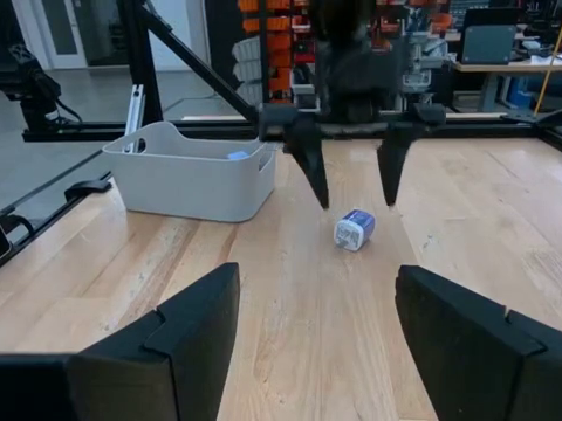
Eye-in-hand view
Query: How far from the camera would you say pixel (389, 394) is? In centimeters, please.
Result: 24.5 centimetres.
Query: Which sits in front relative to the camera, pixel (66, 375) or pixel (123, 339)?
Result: Pixel (66, 375).
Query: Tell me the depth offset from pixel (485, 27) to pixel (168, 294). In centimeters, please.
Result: -205.6 centimetres.
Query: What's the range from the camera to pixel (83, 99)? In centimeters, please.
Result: 351.3 centimetres.
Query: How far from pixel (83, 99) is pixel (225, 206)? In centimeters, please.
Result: 368.4 centimetres.
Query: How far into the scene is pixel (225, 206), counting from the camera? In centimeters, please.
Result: 45.1 centimetres.
